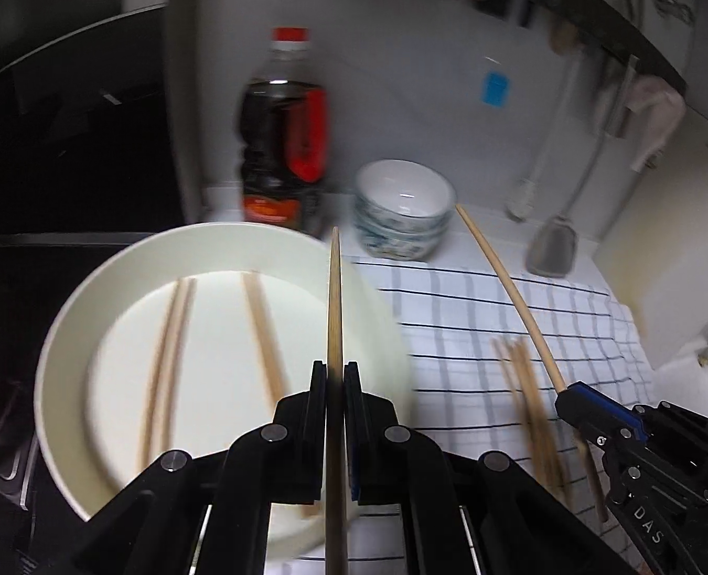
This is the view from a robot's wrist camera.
Query: What distance is pixel <104, 129> from the camera at? Roughly is fine.
Result: ~25 centimeters.
Query: How far is it from pixel <234, 118> over to pixel <525, 225>? Roughly is fine.
Result: ~47 centimeters.
Query: I need the actual distance from pixel <528, 271> to pixel <104, 129>, not the on-screen one. Roughly is fine.
Result: ~61 centimeters.
Query: Does pixel <569, 231> or pixel <94, 394> sit farther from the camera?
Result: Pixel <569, 231>.
Query: Next, the distance between pixel <94, 394> and pixel <288, 414>. Roughly is fine.
Result: ~24 centimeters.
Query: Is pixel <528, 271> out past 64 centimeters from the camera?
Result: No.
Query: Is pixel <288, 414> more distant from the camera than 6 centimeters?
Result: Yes.
